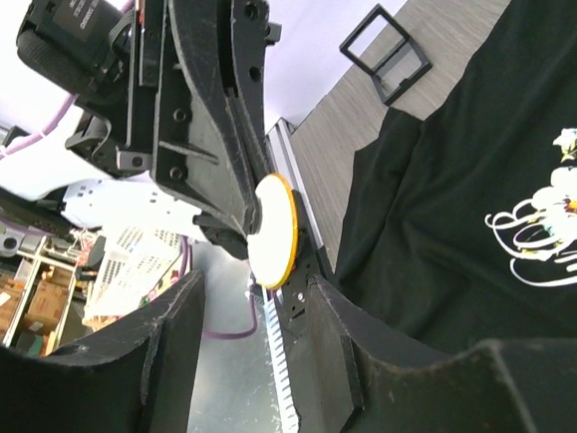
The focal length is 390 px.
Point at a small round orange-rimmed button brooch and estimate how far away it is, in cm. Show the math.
Position in the image: (273, 245)
Edges: (272, 174), (272, 289)
Size in the image = 289 - 174 = 115 px
Physical size ≈ 4.2 cm
Depth = focal length * physical size / size in the image = 390 * 4.2 / 115 = 14.2 cm
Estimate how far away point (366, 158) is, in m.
0.481
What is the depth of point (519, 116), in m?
0.340
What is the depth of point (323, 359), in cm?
10.3
